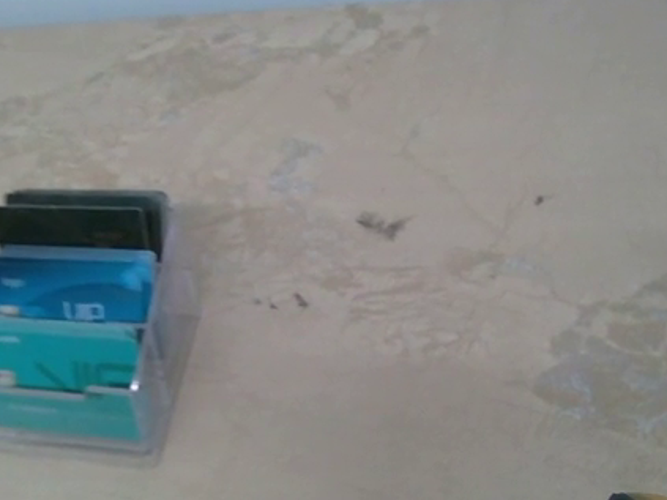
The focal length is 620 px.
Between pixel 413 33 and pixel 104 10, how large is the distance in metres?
0.333

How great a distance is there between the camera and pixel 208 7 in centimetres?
64.1

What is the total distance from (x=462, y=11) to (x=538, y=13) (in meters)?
0.061

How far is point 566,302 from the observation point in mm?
348

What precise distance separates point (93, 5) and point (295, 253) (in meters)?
0.429

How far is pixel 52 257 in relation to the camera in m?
0.303

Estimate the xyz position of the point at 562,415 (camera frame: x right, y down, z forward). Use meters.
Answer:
(0.111, 0.081, 0.304)

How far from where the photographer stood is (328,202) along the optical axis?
40.9cm

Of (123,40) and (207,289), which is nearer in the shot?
(207,289)

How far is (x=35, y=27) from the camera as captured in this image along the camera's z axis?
593 millimetres

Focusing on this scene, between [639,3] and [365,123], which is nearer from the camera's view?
[365,123]

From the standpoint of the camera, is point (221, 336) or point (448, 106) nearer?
point (221, 336)

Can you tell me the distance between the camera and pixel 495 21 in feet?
1.758

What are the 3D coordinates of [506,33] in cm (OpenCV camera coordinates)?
(13.8, -17.2, 52.2)

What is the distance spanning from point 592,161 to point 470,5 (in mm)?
210

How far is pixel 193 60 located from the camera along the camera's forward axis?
20.94 inches

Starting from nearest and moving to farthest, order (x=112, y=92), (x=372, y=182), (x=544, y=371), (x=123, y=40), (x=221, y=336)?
(x=544, y=371)
(x=221, y=336)
(x=372, y=182)
(x=112, y=92)
(x=123, y=40)

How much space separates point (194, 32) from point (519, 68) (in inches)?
11.02

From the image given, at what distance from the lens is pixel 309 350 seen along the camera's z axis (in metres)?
0.336

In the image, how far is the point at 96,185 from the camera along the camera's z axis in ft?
1.430

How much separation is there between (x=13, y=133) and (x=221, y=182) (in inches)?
7.59

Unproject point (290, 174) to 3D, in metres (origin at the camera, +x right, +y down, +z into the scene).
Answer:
(-0.030, -0.051, 0.430)

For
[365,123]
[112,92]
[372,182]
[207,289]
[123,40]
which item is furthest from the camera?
[123,40]
